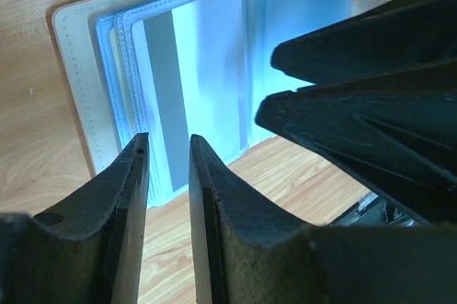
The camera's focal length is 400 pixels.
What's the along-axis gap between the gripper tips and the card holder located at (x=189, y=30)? 47 millimetres
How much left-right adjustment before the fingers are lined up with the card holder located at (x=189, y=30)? 9 millimetres to the right
